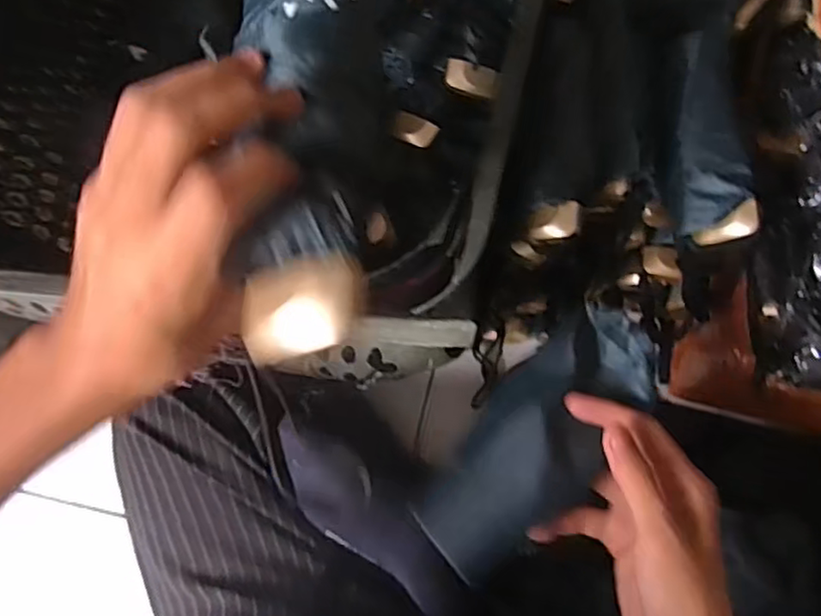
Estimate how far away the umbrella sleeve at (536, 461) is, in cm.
36.4
